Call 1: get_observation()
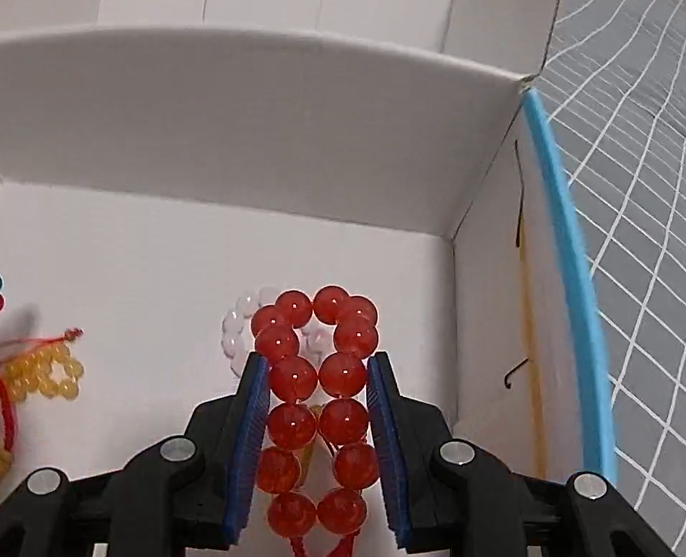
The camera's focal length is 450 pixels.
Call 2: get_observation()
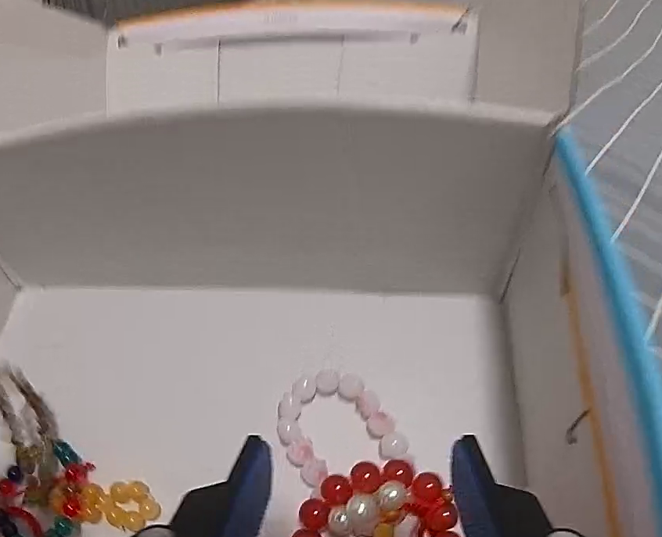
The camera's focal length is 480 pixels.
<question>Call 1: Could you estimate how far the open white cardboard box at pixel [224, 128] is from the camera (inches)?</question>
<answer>8.3 inches.</answer>
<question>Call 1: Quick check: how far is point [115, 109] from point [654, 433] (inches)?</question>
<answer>Estimated: 14.5 inches.</answer>
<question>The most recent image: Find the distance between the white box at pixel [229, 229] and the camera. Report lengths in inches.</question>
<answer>The white box at pixel [229, 229] sits about 9.7 inches away.</answer>
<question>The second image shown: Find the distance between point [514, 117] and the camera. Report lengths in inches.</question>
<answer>Roughly 7.3 inches from the viewpoint.</answer>
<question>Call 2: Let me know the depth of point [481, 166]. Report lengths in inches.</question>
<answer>The camera is 8.0 inches from point [481, 166].</answer>
